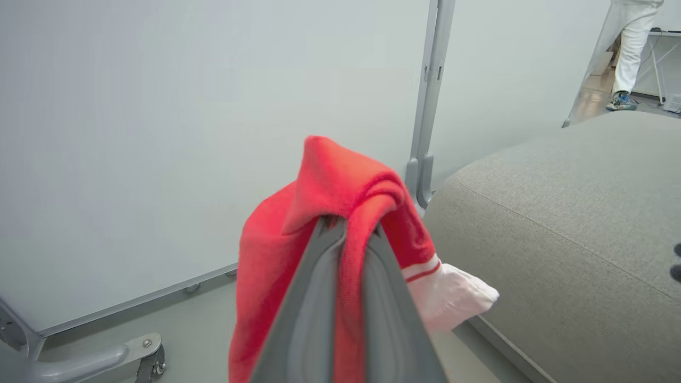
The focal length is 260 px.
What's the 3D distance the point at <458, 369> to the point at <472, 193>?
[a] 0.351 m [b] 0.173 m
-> a
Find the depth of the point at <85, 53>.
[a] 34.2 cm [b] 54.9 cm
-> a
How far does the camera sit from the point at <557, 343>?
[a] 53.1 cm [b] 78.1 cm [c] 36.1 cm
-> c
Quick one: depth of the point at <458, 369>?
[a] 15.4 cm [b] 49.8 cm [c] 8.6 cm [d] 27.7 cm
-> b
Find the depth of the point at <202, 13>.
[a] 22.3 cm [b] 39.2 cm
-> b
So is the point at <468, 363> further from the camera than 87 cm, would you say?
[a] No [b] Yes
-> a
